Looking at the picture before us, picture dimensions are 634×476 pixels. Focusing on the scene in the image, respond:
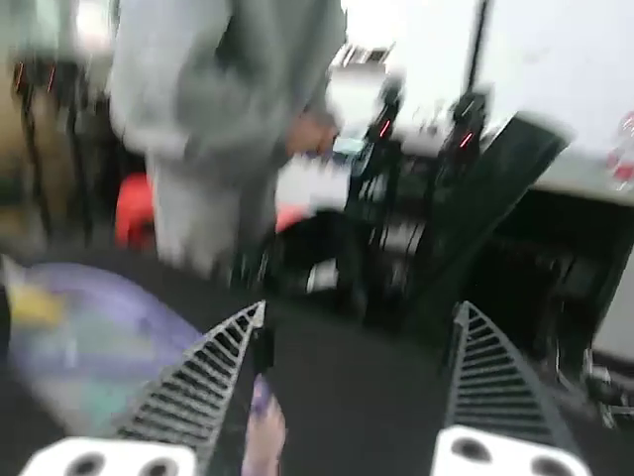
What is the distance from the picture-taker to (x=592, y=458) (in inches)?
14.88

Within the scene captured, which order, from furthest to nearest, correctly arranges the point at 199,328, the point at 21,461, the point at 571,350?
the point at 571,350
the point at 199,328
the point at 21,461

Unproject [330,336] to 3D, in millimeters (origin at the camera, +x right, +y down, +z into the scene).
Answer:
(22, 116, 502)

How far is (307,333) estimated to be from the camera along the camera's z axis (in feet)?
1.655

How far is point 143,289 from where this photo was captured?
568 mm

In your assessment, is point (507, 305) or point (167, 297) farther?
point (507, 305)

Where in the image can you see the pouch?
(80, 338)

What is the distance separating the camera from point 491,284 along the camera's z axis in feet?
5.566

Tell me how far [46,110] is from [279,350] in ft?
7.260

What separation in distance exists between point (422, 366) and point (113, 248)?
1.501 feet

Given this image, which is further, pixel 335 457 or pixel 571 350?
pixel 571 350

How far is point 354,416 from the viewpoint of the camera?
40.9cm

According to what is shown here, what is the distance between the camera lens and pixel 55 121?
2.192 m

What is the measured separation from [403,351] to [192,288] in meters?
0.274

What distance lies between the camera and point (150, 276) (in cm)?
59.5

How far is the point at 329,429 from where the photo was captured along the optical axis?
0.394 metres

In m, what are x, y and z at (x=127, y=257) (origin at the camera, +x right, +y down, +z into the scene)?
(-0.258, 0.034, 0.633)

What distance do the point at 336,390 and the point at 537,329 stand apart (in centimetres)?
146.8
